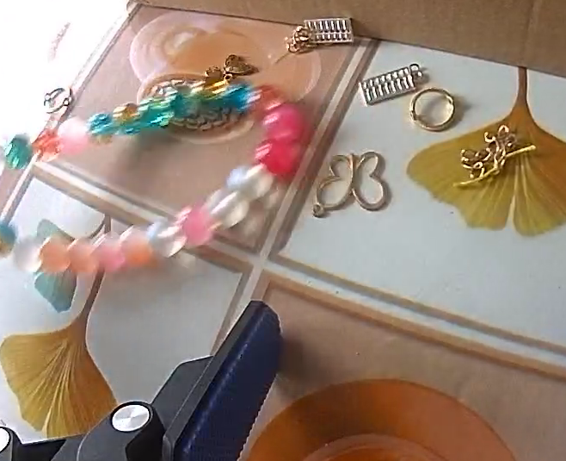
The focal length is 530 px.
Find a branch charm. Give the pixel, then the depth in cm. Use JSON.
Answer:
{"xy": [495, 158], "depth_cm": 12.7}

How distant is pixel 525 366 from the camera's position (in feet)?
0.362

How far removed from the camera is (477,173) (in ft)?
0.420

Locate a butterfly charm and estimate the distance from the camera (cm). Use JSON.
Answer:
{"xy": [353, 184], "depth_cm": 13.7}

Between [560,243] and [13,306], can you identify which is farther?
[13,306]

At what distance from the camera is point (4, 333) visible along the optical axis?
152 millimetres

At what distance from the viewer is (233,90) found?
0.504 ft

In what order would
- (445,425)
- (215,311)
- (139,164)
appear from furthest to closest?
(139,164) > (215,311) > (445,425)

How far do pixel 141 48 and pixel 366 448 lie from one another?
0.474ft

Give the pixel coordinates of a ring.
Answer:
(432, 109)

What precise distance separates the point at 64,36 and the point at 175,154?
0.282 feet

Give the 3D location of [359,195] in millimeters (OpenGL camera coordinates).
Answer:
(19, 9, -135)

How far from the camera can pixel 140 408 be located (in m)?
0.087

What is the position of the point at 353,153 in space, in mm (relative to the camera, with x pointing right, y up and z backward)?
(19, 20, -140)

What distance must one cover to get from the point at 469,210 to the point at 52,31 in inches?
6.95

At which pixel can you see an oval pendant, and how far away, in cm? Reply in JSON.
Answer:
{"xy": [198, 115], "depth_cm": 15.7}

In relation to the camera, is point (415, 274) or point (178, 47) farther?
point (178, 47)

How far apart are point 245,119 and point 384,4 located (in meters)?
0.051

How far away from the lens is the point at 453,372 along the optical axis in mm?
115

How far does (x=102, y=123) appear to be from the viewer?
158 mm

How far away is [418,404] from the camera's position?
115 mm
